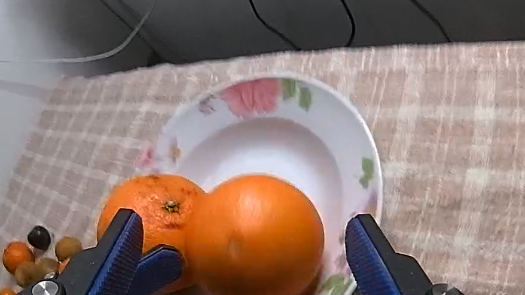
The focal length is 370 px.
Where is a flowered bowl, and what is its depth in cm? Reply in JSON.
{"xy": [289, 127], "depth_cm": 22.8}
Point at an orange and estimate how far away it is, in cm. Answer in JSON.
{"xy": [255, 232], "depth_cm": 14.2}
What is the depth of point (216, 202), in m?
0.156
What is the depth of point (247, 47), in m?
0.539
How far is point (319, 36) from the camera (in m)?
0.450
